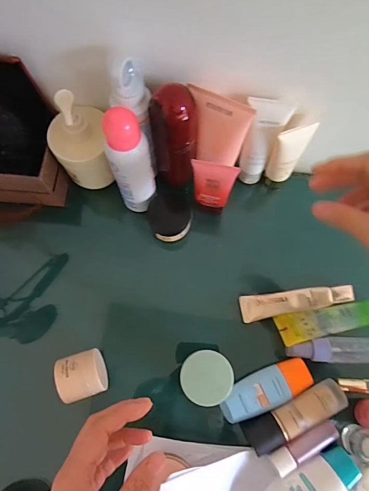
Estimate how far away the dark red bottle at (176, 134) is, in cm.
42.1
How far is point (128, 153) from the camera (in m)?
0.386
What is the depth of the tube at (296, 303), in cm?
44.4
